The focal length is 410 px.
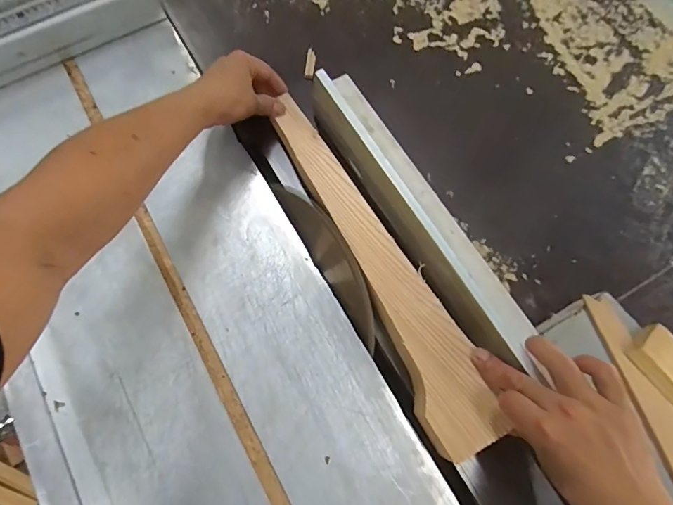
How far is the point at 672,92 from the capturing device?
602mm

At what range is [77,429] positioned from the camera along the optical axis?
1.367 ft

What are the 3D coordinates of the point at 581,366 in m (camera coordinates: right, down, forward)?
(0.209, 0.099, 0.371)

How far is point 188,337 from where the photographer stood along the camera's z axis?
0.457m

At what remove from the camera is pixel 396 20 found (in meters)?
0.614

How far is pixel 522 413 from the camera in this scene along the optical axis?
0.364m

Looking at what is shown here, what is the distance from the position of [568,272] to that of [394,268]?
0.713 feet

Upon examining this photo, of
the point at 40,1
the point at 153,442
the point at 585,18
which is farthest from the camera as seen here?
the point at 585,18

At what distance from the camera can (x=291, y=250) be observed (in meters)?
0.500

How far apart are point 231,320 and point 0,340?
26.9 cm

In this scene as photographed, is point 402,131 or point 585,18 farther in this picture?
point 585,18

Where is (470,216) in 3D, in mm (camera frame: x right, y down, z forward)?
(166, -46, 532)

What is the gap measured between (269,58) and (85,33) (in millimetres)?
259

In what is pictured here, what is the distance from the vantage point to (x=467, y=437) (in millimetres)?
401

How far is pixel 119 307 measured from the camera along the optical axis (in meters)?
0.464

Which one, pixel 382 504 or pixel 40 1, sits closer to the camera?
pixel 382 504

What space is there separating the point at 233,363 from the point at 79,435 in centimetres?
17.8

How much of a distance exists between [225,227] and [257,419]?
8.97 inches

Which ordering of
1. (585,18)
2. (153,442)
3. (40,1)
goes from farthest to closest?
(585,18)
(40,1)
(153,442)

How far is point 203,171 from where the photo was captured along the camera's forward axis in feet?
1.694

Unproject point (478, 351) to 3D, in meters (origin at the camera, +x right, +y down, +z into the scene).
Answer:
(0.140, 0.099, 0.422)

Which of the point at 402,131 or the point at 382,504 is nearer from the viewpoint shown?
the point at 382,504

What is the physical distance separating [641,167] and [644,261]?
5.14 inches
